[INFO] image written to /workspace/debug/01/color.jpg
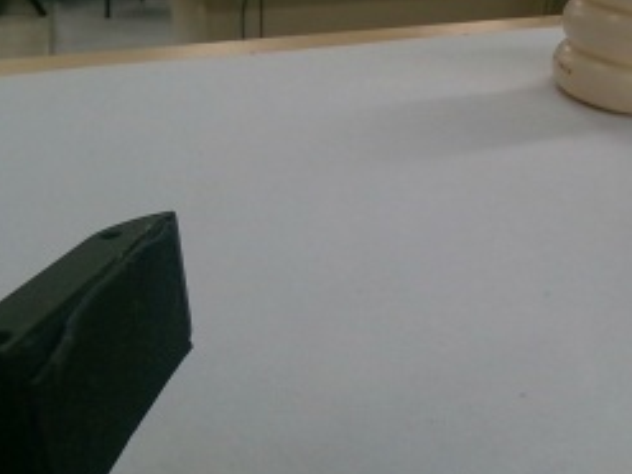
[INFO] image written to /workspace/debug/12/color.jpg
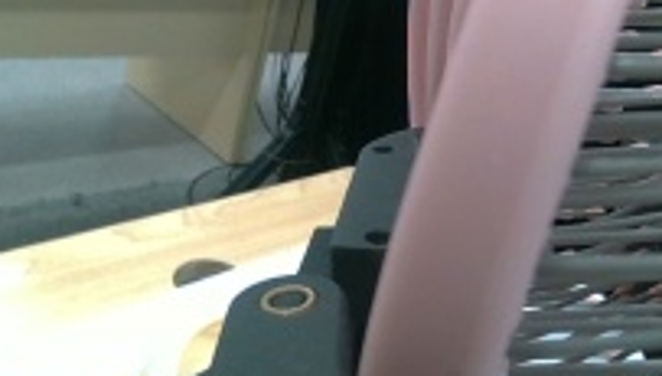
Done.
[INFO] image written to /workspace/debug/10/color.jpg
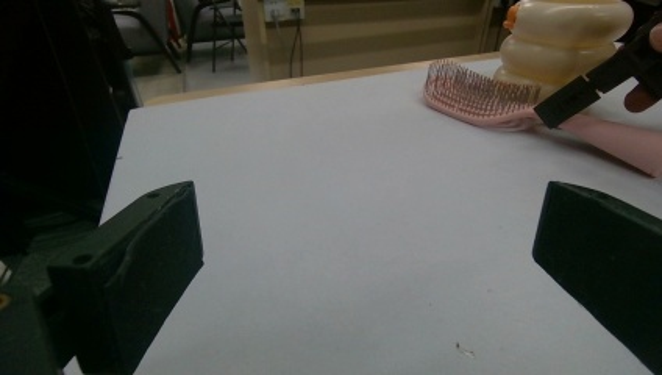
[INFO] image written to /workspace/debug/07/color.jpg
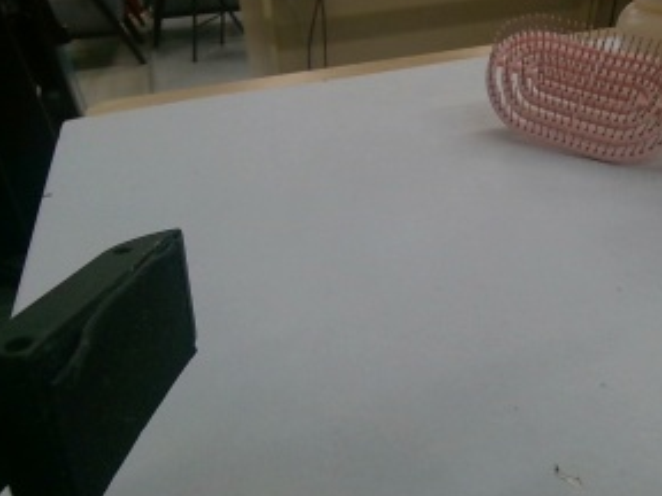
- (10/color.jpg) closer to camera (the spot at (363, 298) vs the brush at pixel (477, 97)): The spot at (363, 298)
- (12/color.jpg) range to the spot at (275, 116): 198.2 cm
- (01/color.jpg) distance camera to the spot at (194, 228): 24.9 cm
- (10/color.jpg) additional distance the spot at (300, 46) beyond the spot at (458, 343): 140.0 cm
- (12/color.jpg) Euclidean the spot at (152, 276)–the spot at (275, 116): 150.9 cm
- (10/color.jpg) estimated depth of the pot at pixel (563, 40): 30.7 cm
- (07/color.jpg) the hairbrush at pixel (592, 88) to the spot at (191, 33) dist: 381.4 cm
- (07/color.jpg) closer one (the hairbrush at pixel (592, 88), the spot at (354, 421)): The spot at (354, 421)
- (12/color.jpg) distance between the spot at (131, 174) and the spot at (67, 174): 14.5 cm
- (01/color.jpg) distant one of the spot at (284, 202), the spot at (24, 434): The spot at (284, 202)
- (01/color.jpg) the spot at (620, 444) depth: 15.5 cm
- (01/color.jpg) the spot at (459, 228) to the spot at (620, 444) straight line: 11.6 cm
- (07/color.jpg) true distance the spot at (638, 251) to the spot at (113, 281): 21.9 cm
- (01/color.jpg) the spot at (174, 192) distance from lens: 27.2 cm
